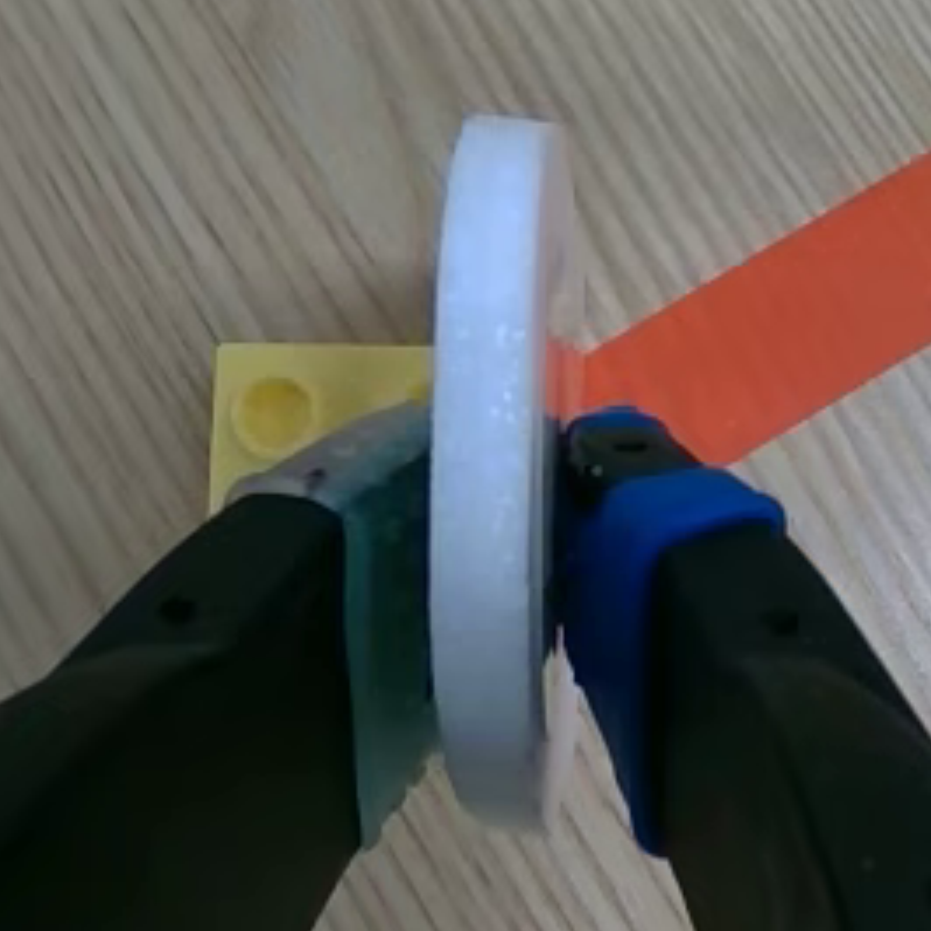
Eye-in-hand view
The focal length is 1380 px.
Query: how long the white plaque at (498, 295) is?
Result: 5.3 cm
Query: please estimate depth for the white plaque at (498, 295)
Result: 9.6 cm
